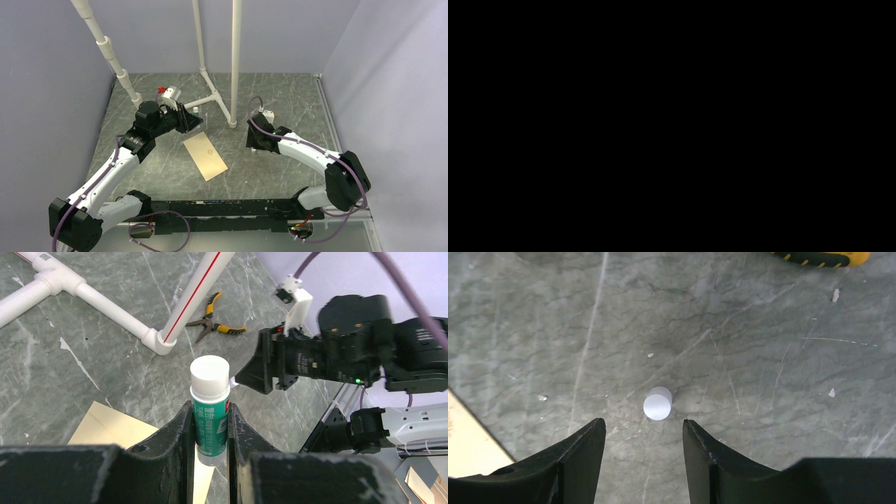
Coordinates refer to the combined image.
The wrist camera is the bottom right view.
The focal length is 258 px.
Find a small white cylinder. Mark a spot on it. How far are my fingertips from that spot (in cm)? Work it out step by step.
Where the fingertips would meet: at (644, 424), depth ≈ 14.9 cm
Small white cylinder: at (657, 404), depth ≈ 18.1 cm
Forward = object depth - fingertip depth = 18.1 - 14.9 = 3.2 cm
Right of the fingertips ≈ 0.8 cm
Down from the fingertips ≈ -1.0 cm
Straight-line distance = √(forward² + right² + down²) = √(3.2² + 0.8² + (-1.0)²) = 3.4 cm
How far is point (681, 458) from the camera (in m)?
0.213
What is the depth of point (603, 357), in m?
0.197
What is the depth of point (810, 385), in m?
0.185
